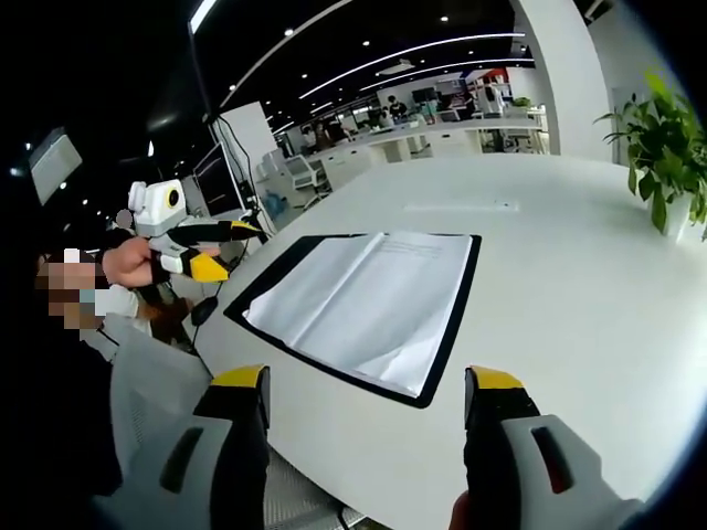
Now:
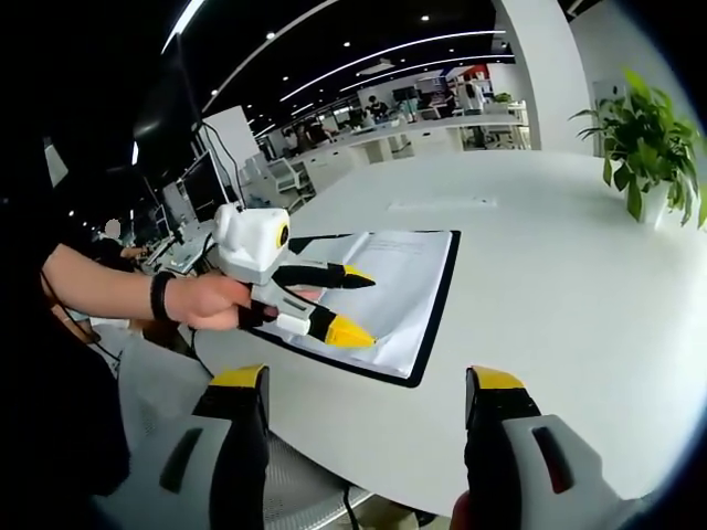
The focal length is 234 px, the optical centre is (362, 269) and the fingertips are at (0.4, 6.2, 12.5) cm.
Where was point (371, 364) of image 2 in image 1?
[378, 380]
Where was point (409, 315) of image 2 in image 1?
[422, 327]
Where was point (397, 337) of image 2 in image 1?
[407, 352]
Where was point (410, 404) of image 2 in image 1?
[419, 426]
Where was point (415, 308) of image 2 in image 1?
[430, 319]
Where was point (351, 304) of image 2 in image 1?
[361, 309]
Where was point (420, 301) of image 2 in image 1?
[435, 312]
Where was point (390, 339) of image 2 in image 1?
[399, 353]
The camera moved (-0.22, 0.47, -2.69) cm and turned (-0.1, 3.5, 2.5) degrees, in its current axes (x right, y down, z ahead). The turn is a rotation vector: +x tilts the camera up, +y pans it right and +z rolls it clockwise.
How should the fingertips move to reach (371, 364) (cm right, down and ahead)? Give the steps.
Match in image 1: (378, 380)
Lens distortion: too large to triangulate
Depth ≈ 25.6 cm
Right of the camera ≈ 1.0 cm
Down from the camera ≈ 11.1 cm
Offset = (right, down, depth) − fingertips = (1.0, 11.1, 25.6) − (0.4, 6.2, 12.5) = (0.6, 4.9, 13.1) cm
Between the fingers? no
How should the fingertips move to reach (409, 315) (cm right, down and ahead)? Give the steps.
Match in image 1: (422, 327)
Lens distortion: small
Corrected for the turn = (422, 327) rotated by (0.1, -3.5, -2.5) degrees = (409, 323)
Shift in y = 323 − 315 = 8 px, too small to triangulate
Depth ≈ 29.7 cm
Right of the camera ≈ 6.0 cm
Down from the camera ≈ 6.0 cm
Offset = (right, down, depth) − fingertips = (6.0, 6.0, 29.7) − (0.4, 6.2, 12.5) = (5.6, -0.2, 17.2) cm
Between the fingers? no
